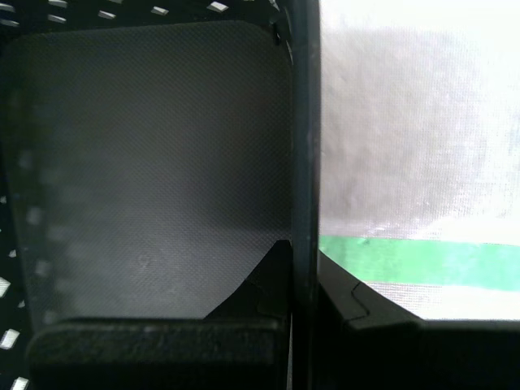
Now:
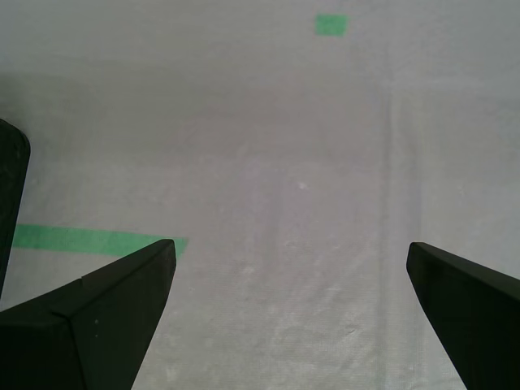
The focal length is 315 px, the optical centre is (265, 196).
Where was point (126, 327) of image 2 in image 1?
on the gripper
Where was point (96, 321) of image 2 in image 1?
on the gripper
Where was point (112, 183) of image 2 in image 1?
[482, 147]
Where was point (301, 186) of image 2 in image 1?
out of view
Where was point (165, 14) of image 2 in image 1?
out of view
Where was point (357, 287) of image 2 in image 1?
out of view
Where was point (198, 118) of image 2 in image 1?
out of view
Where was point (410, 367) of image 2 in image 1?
out of view
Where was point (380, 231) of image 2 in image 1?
out of view
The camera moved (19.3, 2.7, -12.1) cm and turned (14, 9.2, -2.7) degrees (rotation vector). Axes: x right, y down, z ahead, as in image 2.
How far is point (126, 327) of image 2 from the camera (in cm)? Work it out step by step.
Same point in image 1: it moves with the camera, so can't triangulate
Depth by eye ≈ 7.5 cm
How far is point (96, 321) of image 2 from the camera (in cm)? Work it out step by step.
Same point in image 1: it moves with the camera, so can't triangulate
Depth by eye ≈ 6.3 cm
